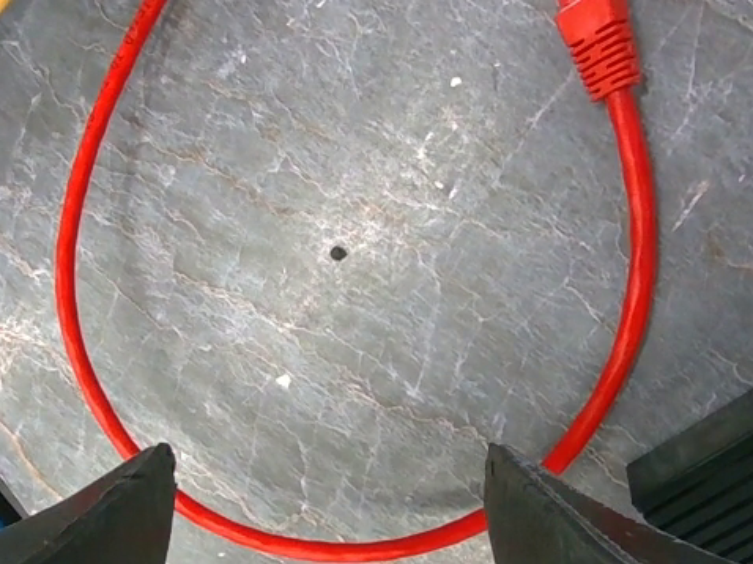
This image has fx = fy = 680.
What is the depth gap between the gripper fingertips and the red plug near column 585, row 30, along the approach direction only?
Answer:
7.7 cm
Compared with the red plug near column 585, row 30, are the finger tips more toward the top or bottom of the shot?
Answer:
bottom
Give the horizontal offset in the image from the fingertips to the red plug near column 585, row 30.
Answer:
5.8 cm to the right
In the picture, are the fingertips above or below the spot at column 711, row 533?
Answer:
above
